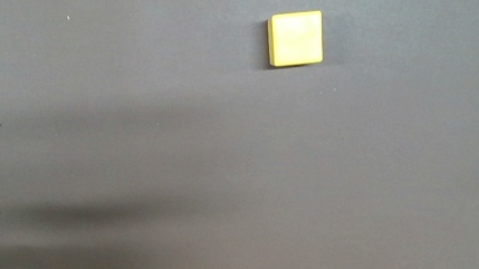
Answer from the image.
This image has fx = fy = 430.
As far as I can tell, the block at column 296, row 38 is 18 in from the camera.
The real-world width of the block at column 296, row 38 is close to 2 in.
